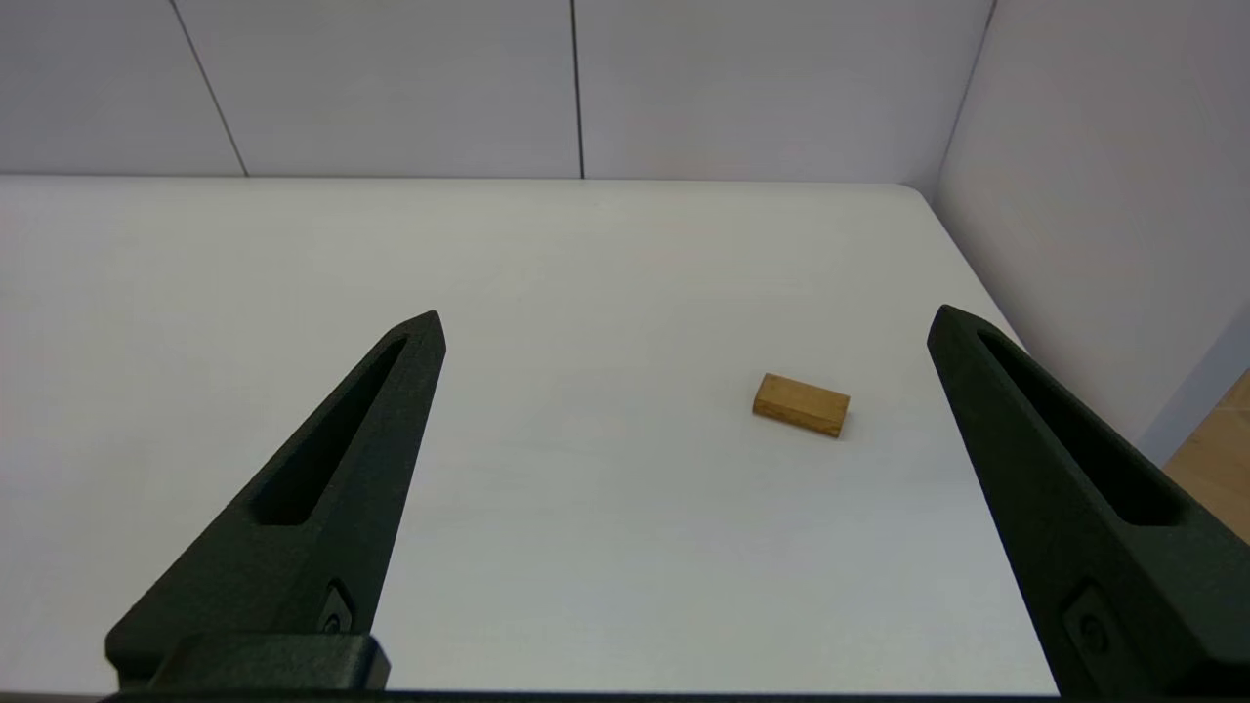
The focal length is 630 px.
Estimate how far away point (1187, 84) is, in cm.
36.5
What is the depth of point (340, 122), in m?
0.681
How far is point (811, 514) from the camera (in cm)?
36.3
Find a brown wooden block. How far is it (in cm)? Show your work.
Location: (792, 401)
Edge pixels: (756, 391), (844, 417)
Size in the image = √((844 − 756)² + (417 − 391)²) = 92 px
True size ≈ 5.8 cm
Distance = focal length × true size ÷ size in the image = 630 × 5.8 ÷ 92 = 39.7 cm
